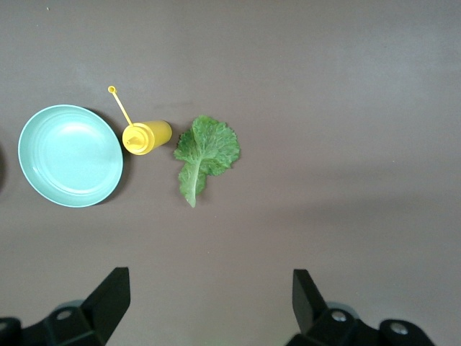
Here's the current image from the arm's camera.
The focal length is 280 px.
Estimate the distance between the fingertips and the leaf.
The gap is 15.3 in.
